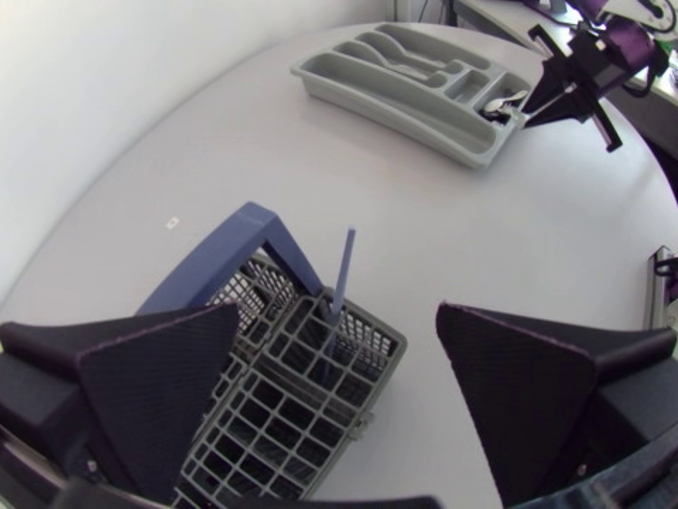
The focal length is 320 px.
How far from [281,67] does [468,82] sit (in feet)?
1.269

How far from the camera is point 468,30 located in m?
0.645

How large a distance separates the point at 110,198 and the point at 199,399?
1.755 feet

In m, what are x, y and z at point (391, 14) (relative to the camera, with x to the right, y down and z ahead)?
(0.150, -0.661, 0.700)

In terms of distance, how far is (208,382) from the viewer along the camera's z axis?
0.082 meters

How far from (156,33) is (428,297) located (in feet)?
2.166

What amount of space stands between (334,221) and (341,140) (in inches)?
5.71

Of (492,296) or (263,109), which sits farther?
(263,109)

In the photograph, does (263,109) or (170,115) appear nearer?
(263,109)

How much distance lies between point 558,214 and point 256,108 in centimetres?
51.6

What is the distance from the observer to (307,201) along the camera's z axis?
396 mm

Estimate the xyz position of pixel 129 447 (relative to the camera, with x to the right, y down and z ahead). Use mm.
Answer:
(-43, 41, 47)

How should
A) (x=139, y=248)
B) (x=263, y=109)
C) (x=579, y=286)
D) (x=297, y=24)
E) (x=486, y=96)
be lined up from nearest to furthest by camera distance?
1. (x=579, y=286)
2. (x=139, y=248)
3. (x=486, y=96)
4. (x=263, y=109)
5. (x=297, y=24)

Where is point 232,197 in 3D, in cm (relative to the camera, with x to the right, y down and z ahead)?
(-14.5, -7.7, 41.4)

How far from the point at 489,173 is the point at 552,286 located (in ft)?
0.578

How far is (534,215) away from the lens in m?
0.351

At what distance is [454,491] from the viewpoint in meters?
0.219

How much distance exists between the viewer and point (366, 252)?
35.3 cm

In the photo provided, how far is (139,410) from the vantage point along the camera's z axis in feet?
0.171

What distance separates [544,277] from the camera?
310 mm

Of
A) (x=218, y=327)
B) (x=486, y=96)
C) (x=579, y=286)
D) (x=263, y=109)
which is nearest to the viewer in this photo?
(x=218, y=327)

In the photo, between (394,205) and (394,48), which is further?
(394,48)

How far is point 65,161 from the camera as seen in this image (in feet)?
1.368
